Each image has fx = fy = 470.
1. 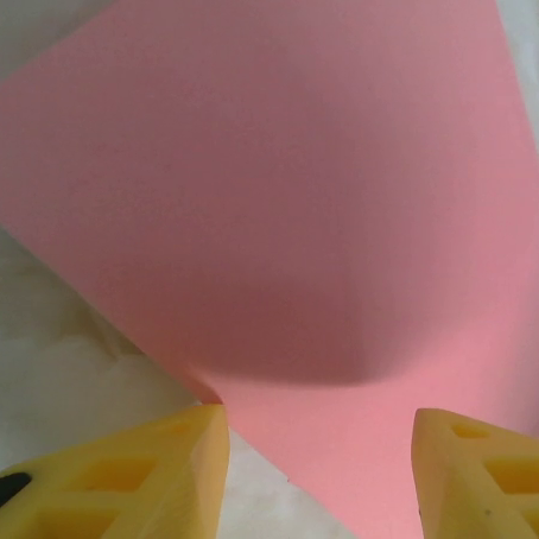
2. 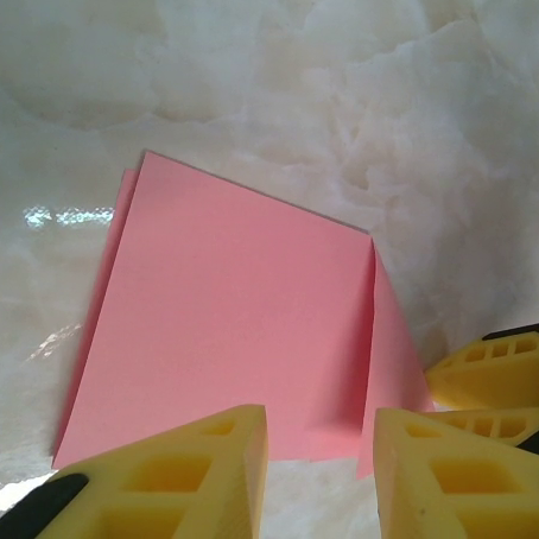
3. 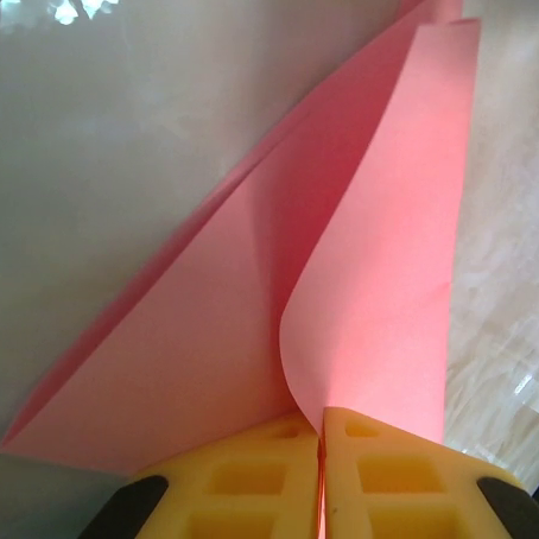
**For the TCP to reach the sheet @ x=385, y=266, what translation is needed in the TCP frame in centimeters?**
1.1 cm right, 3.4 cm up, 0.6 cm forward

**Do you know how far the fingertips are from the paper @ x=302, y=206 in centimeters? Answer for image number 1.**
4.5 cm

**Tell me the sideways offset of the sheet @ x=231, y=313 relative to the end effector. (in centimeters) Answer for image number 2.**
3.2 cm left

